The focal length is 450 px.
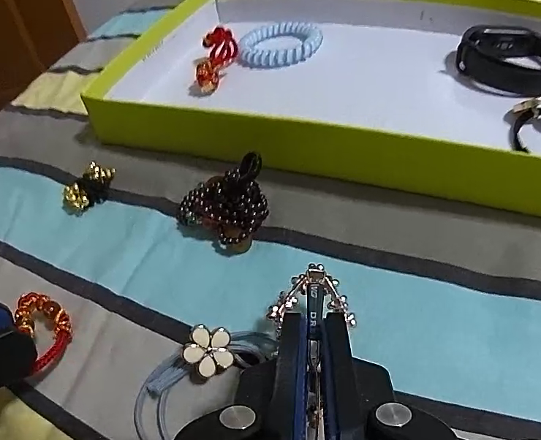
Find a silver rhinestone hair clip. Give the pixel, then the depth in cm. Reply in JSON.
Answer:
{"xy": [316, 291], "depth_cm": 14.0}

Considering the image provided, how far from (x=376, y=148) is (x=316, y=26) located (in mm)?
143

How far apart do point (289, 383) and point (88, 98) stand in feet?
0.622

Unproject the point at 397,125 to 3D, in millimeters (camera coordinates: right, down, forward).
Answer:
(60, -45, 206)

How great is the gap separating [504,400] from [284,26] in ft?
0.845

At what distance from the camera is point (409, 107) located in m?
0.213

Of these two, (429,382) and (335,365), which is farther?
(429,382)

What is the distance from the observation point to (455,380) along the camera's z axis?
0.128m

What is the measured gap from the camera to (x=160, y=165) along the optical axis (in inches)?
8.62

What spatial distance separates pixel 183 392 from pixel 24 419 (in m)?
0.069

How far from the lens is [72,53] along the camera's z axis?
0.352 meters

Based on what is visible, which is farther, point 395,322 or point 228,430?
point 395,322

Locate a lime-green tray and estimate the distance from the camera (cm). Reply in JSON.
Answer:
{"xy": [355, 152], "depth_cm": 17.1}

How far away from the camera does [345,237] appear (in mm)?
173

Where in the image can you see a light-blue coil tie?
[280,44]

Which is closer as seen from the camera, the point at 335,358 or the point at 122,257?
the point at 335,358

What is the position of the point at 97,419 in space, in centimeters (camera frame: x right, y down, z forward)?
(-6.3, 7.1, 14.1)

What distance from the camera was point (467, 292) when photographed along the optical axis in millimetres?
146

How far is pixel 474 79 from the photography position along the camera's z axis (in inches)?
8.61

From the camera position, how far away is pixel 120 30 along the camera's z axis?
35.7 centimetres

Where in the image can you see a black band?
(512, 61)
